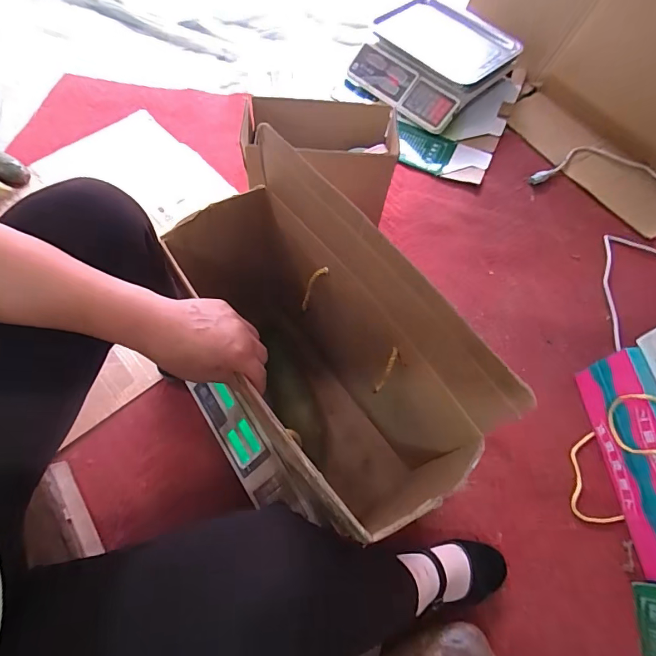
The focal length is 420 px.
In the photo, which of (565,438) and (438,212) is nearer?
(565,438)

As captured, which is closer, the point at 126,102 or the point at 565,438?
the point at 565,438

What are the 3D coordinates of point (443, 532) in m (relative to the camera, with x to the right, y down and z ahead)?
(0.183, 0.327, 0.680)

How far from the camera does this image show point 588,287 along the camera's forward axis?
3.003ft

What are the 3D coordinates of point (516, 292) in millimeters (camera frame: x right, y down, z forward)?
(398, -76, 897)

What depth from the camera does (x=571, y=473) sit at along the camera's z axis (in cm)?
73.6

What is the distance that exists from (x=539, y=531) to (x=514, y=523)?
0.138 ft

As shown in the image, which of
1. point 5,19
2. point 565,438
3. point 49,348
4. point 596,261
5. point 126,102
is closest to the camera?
point 49,348

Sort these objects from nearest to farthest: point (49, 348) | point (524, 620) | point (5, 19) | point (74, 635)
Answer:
point (74, 635)
point (49, 348)
point (524, 620)
point (5, 19)

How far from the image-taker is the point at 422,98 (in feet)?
3.510

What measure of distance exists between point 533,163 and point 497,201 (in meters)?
0.162

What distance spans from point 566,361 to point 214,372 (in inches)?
28.66

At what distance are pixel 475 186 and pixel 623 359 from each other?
0.514 m

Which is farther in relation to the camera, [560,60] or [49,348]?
[560,60]

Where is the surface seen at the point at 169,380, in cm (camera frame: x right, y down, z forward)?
(-28.9, 9.5, 74.6)

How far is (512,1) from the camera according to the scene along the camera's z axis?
4.475ft

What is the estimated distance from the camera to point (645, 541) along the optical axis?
689mm

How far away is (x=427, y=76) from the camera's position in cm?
105.3

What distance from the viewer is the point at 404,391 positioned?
18.31 inches

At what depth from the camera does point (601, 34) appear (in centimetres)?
101.8

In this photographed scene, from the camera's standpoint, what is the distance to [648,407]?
0.666m

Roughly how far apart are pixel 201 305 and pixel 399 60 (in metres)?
1.016

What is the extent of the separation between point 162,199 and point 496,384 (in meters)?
0.975
